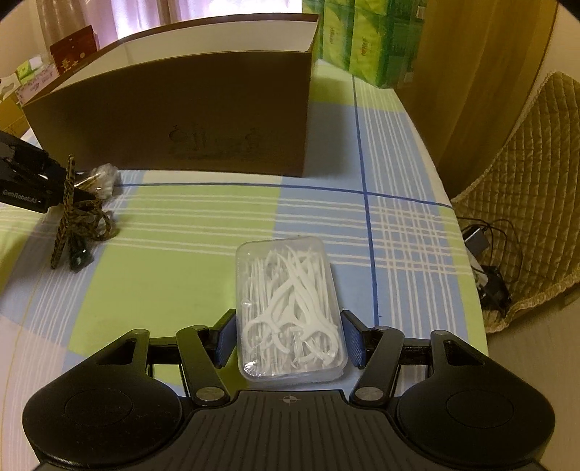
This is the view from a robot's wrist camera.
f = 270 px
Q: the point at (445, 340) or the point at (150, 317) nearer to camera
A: The point at (445, 340) is closer to the camera.
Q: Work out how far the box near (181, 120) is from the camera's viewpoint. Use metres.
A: 0.201 metres from the camera.
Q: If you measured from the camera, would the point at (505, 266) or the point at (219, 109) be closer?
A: The point at (219, 109) is nearer the lens.
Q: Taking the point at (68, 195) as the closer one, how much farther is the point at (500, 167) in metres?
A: It's 0.378 metres farther away.
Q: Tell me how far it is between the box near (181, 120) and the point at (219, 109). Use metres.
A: Looks like 0.039 metres.
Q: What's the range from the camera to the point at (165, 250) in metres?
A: Estimated at 0.202 metres.
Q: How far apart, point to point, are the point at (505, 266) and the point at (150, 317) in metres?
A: My estimate is 0.724 metres.
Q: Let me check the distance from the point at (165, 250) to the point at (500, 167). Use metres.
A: About 0.780 metres apart.
